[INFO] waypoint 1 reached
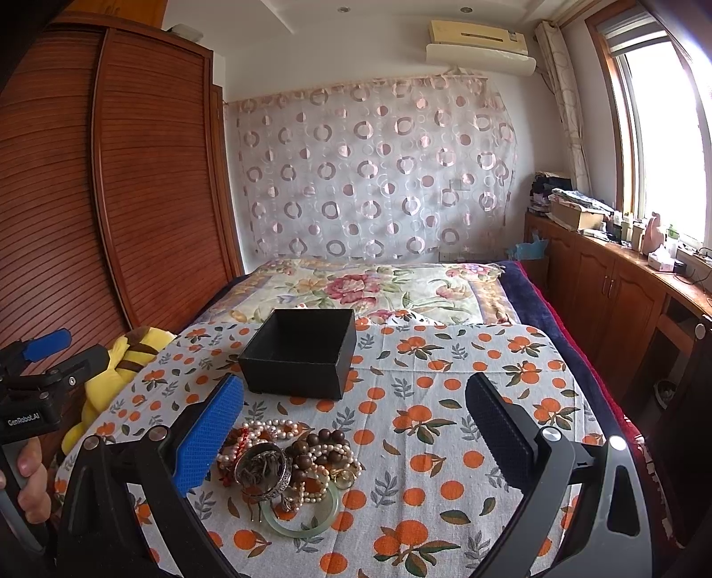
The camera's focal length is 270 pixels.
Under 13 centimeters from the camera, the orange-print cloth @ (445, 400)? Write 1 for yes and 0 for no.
0

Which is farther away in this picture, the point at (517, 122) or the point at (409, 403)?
the point at (517, 122)

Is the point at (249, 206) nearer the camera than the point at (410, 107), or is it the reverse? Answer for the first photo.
the point at (410, 107)

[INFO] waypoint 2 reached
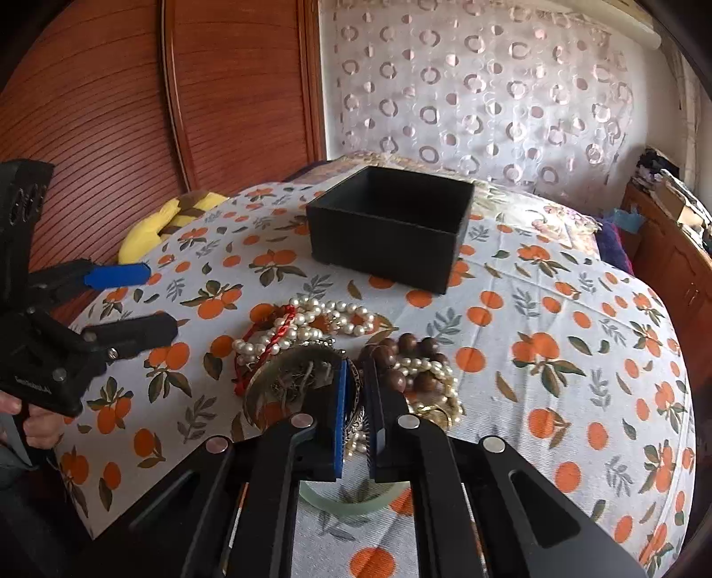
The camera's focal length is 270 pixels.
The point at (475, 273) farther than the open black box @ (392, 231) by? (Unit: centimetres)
4 centimeters

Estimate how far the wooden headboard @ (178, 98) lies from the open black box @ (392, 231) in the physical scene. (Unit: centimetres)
89 centimeters

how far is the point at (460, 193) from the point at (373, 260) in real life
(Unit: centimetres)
13 centimeters

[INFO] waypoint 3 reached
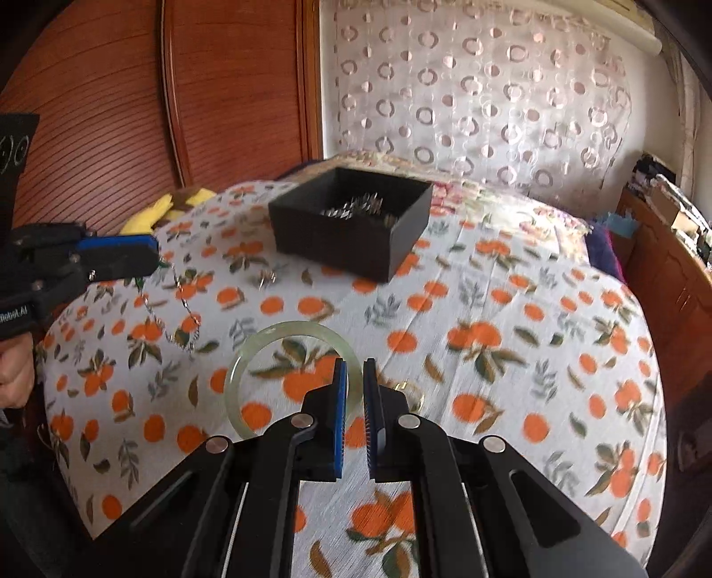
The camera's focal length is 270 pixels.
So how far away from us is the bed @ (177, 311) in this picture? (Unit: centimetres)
22 centimeters

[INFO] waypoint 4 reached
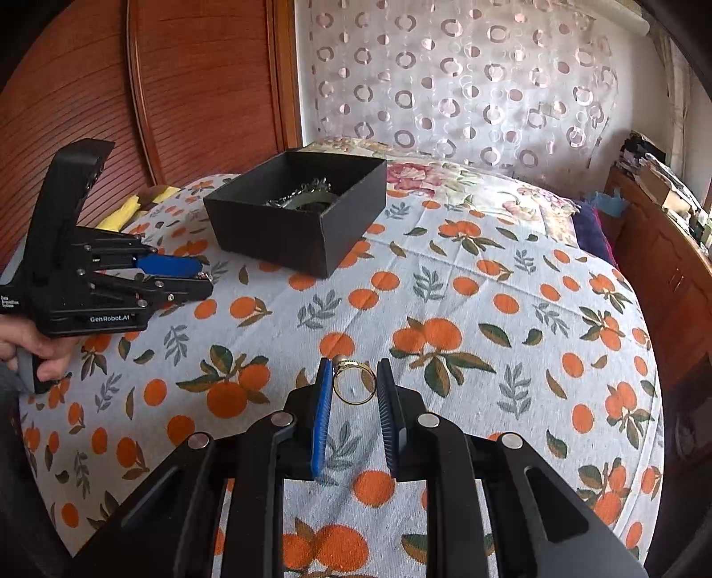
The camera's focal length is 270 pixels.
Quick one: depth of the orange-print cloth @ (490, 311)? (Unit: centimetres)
18 centimeters

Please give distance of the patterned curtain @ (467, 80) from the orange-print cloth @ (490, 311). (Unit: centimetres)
197 centimeters

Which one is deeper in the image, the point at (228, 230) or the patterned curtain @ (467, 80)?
the patterned curtain @ (467, 80)

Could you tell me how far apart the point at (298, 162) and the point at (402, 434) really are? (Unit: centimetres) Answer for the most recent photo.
30 centimeters

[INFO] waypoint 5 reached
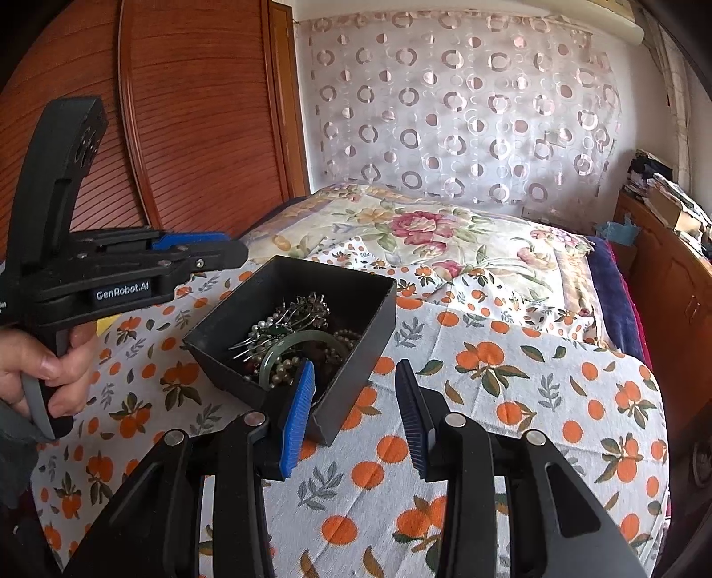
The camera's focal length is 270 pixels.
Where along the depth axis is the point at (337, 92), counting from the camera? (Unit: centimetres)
165 centimeters

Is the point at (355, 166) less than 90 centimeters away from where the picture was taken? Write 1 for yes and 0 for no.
0

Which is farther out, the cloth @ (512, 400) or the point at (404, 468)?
the cloth @ (512, 400)

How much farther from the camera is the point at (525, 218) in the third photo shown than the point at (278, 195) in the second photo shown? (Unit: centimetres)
54 centimeters

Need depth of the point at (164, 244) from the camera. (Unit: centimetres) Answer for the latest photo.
15 centimeters

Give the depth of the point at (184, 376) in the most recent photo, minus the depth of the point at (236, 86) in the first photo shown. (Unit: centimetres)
-151 centimeters

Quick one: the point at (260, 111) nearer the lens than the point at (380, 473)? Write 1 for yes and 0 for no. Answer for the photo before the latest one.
0

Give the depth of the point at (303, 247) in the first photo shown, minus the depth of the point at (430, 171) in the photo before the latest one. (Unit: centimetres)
124 centimeters

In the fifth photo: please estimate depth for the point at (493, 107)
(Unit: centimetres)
129 centimeters

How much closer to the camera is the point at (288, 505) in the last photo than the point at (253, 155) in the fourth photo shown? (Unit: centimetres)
96 centimeters

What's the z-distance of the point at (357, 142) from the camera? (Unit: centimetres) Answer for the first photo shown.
186 centimeters

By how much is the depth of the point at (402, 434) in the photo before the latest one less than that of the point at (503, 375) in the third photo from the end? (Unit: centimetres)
10 centimeters

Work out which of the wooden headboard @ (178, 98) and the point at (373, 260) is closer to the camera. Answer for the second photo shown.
the point at (373, 260)

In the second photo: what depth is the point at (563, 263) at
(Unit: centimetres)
24 centimeters

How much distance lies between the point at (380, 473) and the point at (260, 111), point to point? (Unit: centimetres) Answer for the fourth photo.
138 centimeters

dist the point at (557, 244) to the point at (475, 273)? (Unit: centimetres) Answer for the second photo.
15 centimeters

